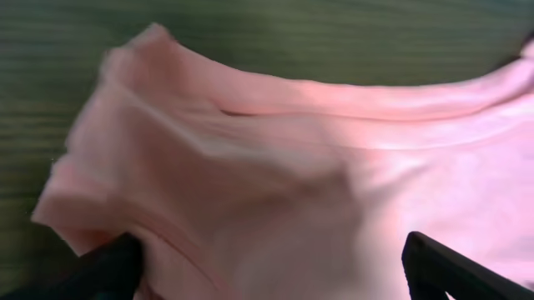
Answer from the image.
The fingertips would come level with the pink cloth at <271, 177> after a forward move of 1.1 in.
